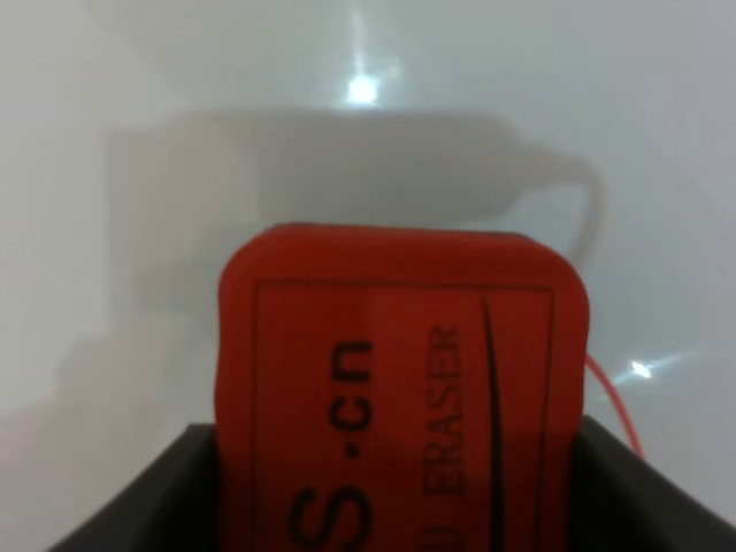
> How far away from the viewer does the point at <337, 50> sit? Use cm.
Approximately 18.1 centimetres.
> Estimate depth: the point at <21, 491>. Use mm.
Approximately 195 millimetres.
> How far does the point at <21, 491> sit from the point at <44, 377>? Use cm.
Approximately 3.4 centimetres.
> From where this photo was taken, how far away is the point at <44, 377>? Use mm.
Approximately 189 millimetres.
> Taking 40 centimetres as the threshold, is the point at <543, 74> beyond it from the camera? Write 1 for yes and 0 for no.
0
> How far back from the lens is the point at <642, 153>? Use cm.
Approximately 20.4 centimetres.
